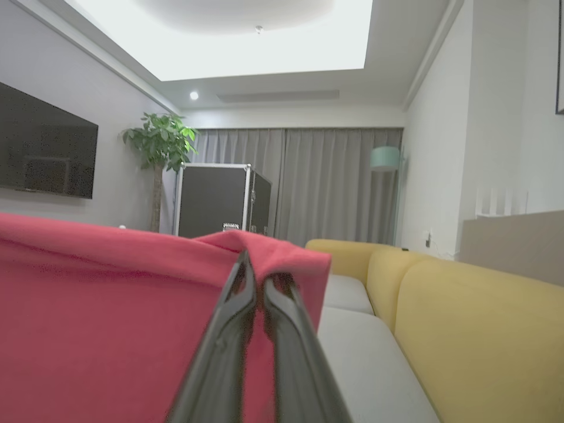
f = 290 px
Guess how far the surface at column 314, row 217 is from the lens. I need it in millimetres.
3604 mm
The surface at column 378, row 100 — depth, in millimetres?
3458 mm
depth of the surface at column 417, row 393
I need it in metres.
0.754 m
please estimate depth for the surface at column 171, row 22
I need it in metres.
2.513 m
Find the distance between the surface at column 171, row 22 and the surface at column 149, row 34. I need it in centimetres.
30.3 cm
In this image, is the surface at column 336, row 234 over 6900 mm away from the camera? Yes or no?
no
